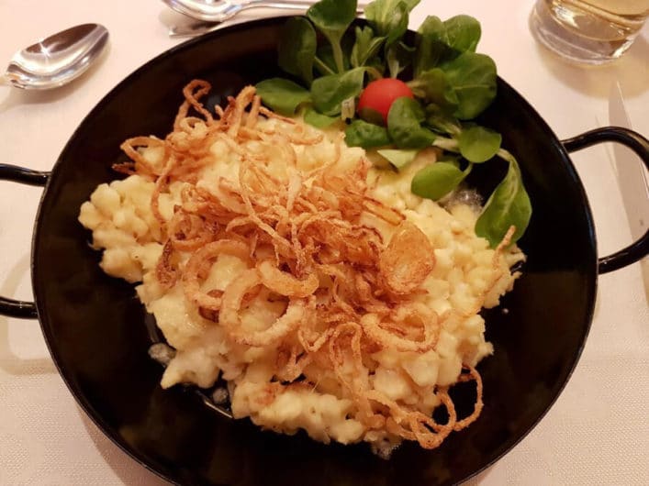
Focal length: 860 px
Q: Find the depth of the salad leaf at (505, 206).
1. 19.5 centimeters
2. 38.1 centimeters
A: 2. 38.1 centimeters
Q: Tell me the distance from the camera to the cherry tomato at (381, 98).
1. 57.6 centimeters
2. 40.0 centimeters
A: 2. 40.0 centimeters
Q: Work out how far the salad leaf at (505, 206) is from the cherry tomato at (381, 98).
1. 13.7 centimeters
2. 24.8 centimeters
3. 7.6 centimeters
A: 3. 7.6 centimeters
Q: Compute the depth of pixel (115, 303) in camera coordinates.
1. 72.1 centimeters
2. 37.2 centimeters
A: 2. 37.2 centimeters
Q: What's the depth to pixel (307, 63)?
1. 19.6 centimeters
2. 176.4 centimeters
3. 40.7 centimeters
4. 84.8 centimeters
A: 3. 40.7 centimeters
